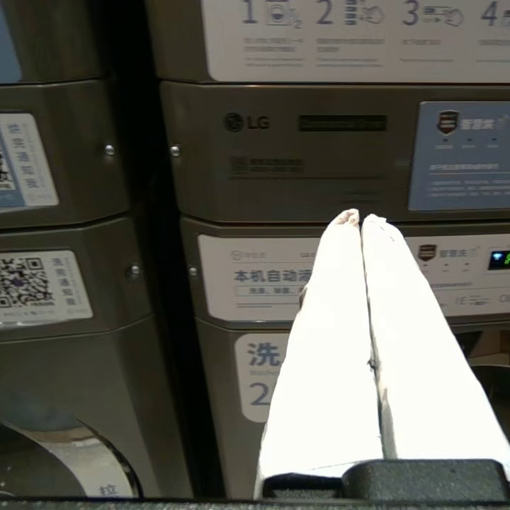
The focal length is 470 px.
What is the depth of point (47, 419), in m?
0.583
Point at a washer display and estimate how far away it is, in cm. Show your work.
Position in the image: (498, 153)
Edges: (465, 219), (466, 87)
Span in pixels = sqrt((466 - 465)^2 + (219 - 87)^2) = 132 px
Physical span: about 12.7 cm
Depth = focal length * physical span / span in pixels = 470 * 12.7 / 132 = 45.2 cm
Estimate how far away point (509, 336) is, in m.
0.571
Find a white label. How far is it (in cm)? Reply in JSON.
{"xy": [457, 41], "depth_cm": 37.9}
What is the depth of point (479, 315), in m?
0.533
